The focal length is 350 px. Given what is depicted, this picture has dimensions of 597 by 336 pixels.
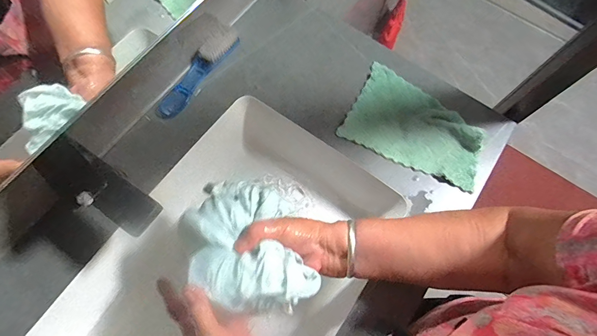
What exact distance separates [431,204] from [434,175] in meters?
0.046

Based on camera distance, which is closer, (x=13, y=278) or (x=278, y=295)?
(x=278, y=295)

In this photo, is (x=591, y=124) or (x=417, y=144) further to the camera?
(x=591, y=124)

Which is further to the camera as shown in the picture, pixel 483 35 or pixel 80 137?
pixel 483 35

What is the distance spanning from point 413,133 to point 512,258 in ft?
0.824

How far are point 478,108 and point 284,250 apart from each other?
1.352 ft

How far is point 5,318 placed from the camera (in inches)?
18.72

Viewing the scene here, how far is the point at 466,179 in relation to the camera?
532mm

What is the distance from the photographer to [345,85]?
602 millimetres

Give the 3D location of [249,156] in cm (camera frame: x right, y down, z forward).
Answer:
(-9.1, -2.2, 64.2)

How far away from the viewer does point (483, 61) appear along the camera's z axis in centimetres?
142.3

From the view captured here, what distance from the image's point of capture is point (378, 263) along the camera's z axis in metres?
0.412

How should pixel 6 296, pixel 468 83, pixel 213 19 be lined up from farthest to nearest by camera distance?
pixel 468 83 > pixel 213 19 > pixel 6 296

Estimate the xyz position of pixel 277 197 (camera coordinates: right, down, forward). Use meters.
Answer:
(-0.027, 0.039, 0.452)

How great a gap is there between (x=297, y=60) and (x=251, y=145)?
6.87 inches

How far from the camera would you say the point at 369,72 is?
1.989 feet

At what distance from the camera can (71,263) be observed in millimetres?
497

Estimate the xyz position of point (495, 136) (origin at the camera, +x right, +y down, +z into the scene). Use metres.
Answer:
(0.318, -0.051, 0.562)

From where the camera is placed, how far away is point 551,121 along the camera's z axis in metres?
1.282

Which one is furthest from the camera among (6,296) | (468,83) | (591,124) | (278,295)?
(468,83)

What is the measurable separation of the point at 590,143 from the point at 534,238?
4.018 ft

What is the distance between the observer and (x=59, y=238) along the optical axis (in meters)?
0.496

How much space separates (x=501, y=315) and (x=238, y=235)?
0.273 metres
